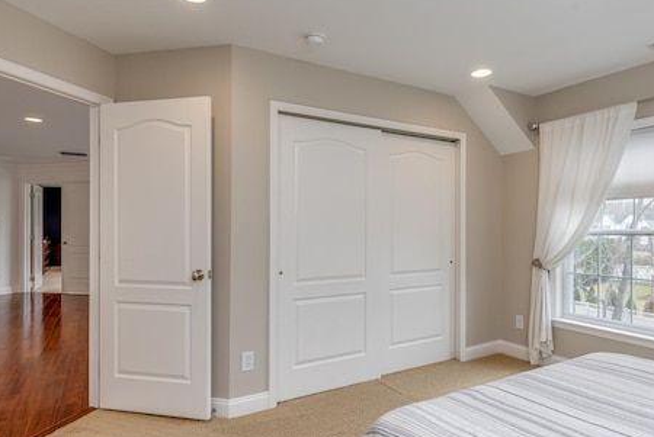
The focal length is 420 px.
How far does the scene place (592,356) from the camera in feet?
6.26

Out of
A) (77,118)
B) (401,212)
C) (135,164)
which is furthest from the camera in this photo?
(77,118)

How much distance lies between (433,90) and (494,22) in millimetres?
1197

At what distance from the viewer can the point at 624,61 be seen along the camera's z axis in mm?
2830

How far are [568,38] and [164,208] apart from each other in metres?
2.78

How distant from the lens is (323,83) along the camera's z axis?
10.2ft

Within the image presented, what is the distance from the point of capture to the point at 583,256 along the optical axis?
340 cm

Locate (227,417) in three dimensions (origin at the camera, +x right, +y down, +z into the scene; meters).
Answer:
(-0.63, 1.28, 2.71)

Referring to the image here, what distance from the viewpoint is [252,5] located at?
91.2 inches

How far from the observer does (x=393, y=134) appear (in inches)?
137

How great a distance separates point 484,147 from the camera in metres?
3.86

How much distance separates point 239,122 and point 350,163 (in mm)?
893

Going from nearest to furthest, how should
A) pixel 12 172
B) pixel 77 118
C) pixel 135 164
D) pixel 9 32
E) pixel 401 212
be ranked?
pixel 9 32 < pixel 135 164 < pixel 401 212 < pixel 77 118 < pixel 12 172

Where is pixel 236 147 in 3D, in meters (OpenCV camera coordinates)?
(-0.58, -0.46, 2.79)

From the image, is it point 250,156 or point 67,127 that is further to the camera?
point 67,127

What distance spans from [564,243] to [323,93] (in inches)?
90.7

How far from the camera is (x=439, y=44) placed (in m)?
2.68

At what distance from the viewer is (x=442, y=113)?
11.9ft

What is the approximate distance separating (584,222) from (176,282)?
305cm

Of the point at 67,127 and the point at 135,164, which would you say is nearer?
the point at 135,164

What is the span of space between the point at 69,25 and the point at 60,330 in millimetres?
3873

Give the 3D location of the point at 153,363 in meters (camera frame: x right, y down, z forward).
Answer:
(-1.10, 0.94, 2.78)
